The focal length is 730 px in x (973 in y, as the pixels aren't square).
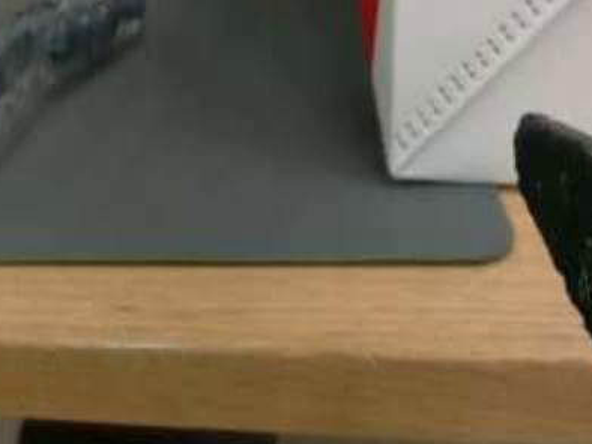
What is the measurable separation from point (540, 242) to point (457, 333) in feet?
0.169

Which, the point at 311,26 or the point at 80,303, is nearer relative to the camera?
the point at 80,303

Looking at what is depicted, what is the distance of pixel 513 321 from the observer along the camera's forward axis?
22.8 centimetres

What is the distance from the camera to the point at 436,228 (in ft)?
0.855

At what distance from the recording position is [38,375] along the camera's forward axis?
22.2cm

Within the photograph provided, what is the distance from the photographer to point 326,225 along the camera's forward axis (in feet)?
0.867

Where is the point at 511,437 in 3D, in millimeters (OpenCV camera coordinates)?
(58, 44, 224)

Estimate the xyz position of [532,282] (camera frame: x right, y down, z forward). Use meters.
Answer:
(0.069, 0.013, 0.241)

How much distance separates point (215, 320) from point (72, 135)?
0.137 meters

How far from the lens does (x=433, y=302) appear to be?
23.3cm

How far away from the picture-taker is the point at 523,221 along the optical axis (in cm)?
26.7

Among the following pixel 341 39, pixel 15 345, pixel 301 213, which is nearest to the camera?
pixel 15 345

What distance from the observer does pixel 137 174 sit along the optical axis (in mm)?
295

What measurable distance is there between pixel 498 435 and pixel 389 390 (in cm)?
3.1

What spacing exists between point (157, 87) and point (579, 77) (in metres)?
0.196

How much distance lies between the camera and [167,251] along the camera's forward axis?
252 mm

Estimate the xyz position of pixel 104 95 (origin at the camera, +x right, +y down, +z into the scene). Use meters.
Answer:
(-0.098, -0.048, 0.360)

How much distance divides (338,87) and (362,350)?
160mm

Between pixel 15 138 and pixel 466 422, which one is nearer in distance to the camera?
pixel 466 422

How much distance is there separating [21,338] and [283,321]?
0.081 meters

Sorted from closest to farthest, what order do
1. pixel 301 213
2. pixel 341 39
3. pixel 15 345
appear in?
1. pixel 15 345
2. pixel 301 213
3. pixel 341 39

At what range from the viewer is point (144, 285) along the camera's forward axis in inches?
9.41
